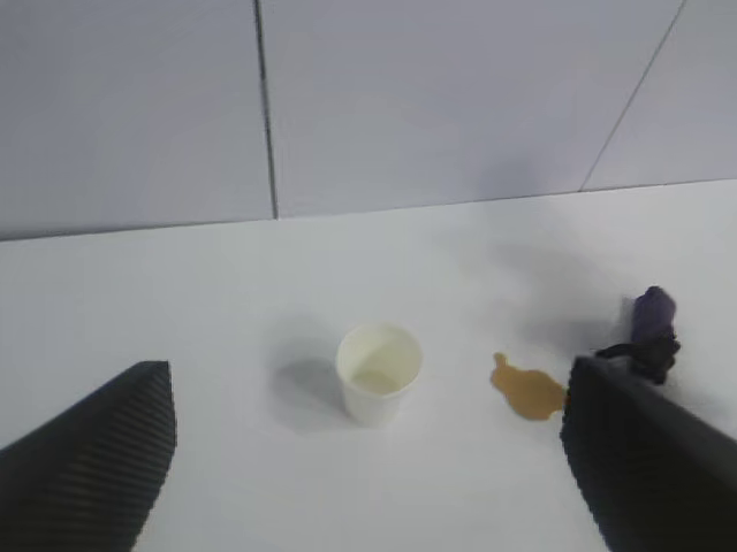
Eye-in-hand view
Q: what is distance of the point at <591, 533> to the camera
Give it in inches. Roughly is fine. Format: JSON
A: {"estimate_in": 20}
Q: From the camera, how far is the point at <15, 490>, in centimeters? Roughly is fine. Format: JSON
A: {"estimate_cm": 7}
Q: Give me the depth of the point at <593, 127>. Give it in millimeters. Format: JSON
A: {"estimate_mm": 728}
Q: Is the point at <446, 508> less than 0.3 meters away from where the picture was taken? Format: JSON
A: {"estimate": false}
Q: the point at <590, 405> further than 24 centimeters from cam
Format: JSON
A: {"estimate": false}
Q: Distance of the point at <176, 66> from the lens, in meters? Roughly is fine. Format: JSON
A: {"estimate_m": 0.55}
